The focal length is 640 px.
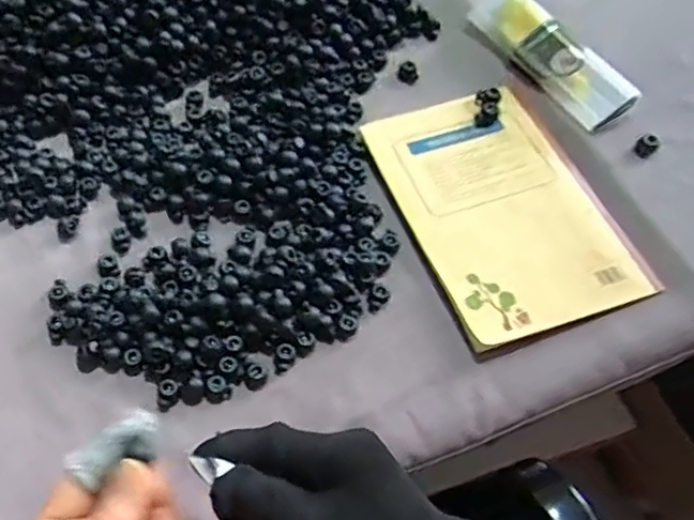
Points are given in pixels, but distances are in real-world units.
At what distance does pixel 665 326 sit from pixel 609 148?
151 mm

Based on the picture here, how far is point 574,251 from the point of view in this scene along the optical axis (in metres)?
0.52

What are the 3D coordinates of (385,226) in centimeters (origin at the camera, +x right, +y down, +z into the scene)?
(2.5, -2.5, 51.1)

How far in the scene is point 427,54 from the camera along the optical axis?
24.99 inches

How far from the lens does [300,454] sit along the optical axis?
0.951 feet

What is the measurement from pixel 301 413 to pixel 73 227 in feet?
0.73

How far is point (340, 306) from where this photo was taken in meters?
0.47

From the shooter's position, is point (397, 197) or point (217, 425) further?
point (397, 197)

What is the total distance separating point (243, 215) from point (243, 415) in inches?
6.17

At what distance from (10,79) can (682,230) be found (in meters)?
0.85

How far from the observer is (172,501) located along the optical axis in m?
0.27

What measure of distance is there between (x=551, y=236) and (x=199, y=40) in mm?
329

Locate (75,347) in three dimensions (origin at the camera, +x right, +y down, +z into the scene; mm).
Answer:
(-190, 61, 420)

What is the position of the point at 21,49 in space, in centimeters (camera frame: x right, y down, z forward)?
(-27.2, -17.8, 50.6)

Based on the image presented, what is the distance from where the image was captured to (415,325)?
479mm

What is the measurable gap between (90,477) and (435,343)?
275 mm

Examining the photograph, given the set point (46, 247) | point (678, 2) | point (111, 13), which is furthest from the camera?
point (678, 2)

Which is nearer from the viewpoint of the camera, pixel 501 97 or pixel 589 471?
pixel 501 97

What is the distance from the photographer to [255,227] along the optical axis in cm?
49.1

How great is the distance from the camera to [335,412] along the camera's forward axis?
438 mm

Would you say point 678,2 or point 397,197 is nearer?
point 397,197

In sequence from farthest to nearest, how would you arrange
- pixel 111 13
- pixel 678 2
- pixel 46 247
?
1. pixel 678 2
2. pixel 111 13
3. pixel 46 247

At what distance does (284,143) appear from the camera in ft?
1.69
